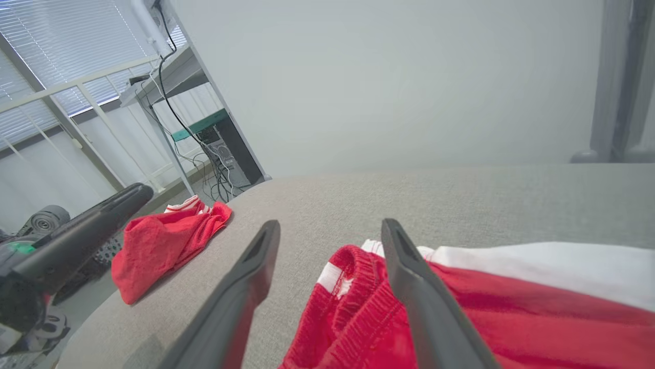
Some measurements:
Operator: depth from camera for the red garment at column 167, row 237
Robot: 341 millimeters
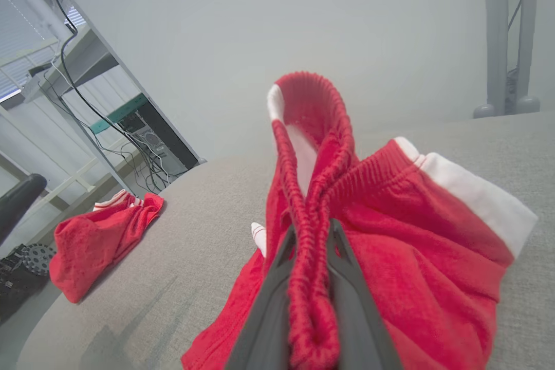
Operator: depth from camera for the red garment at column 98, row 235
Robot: 344 millimeters
